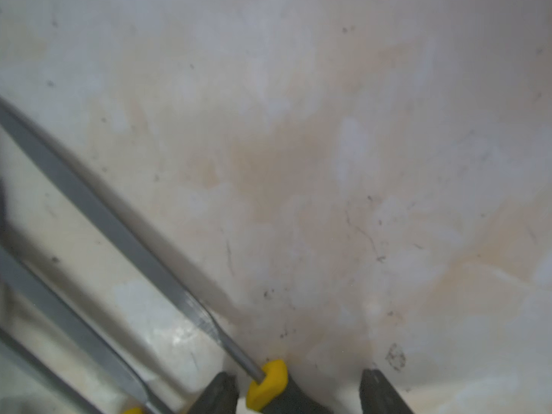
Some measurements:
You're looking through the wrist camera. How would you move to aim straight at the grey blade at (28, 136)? Correction is 7.5 centimeters left and 7.7 centimeters up.
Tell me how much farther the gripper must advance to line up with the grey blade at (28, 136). The grey blade at (28, 136): 1.0 centimeters.
